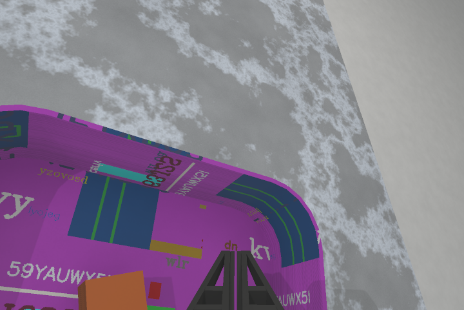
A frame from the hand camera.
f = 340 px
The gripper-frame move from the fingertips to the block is 58 mm to the left, 25 mm down and 4 mm forward.
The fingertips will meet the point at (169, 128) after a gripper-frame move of 49 mm to the left, 22 mm up and 119 mm forward.
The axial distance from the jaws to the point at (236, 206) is 91 mm.
